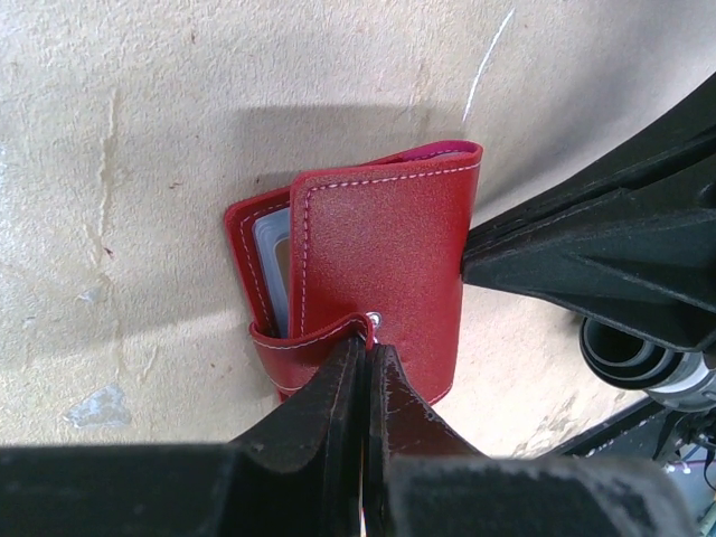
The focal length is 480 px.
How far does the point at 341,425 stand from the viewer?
84mm

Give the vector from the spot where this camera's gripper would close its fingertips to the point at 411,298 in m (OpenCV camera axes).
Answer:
(0.014, -0.016, 0.008)

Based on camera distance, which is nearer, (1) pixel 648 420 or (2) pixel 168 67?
(2) pixel 168 67

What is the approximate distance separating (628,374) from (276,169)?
19.7 cm

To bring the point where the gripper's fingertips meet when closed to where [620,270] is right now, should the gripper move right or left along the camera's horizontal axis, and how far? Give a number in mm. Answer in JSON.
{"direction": "right", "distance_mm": 76}

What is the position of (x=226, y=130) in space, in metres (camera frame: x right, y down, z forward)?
(-0.034, -0.036, 0.127)

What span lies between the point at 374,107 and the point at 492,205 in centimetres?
6.9

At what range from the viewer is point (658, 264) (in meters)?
0.14

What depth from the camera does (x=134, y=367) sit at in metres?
0.15

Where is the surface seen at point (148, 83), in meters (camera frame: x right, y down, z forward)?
(-0.048, -0.043, 0.114)

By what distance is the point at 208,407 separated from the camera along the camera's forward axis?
0.17 metres

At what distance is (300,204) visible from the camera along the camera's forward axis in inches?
4.80

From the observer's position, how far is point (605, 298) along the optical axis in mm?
155

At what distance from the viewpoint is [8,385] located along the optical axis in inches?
5.34

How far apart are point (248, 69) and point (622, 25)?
14.0 cm

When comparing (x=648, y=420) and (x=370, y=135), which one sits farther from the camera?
(x=648, y=420)

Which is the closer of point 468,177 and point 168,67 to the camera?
point 168,67

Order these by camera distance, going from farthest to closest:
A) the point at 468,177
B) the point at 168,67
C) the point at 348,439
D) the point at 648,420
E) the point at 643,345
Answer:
the point at 648,420 > the point at 643,345 > the point at 468,177 > the point at 168,67 > the point at 348,439

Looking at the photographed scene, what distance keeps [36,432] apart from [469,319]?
164mm

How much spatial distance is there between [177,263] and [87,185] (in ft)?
0.10

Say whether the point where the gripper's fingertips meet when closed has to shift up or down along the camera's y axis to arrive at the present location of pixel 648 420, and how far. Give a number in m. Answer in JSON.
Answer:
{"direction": "down", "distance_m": 0.109}

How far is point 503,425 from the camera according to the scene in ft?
0.95

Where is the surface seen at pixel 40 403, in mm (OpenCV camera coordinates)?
(-90, 38, 142)

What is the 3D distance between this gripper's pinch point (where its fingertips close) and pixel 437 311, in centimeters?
3.3

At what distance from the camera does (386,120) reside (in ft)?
0.48

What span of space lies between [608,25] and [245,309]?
0.534 feet

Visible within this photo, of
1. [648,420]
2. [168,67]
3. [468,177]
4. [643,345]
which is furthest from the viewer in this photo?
[648,420]
